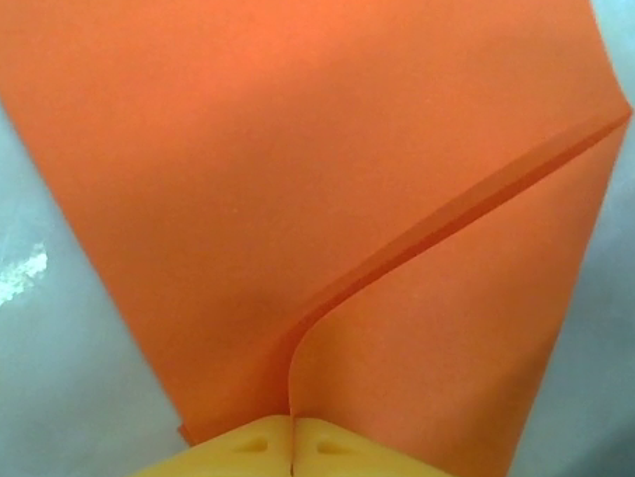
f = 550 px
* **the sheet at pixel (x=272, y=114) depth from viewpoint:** 3.5 in
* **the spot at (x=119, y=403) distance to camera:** 3.3 in
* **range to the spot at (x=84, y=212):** 3.2 in
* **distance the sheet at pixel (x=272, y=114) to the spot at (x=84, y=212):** 1.3 in
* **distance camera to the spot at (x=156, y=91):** 3.2 in
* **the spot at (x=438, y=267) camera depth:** 3.9 in
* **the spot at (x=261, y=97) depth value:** 3.4 in
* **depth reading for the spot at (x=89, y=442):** 3.3 in
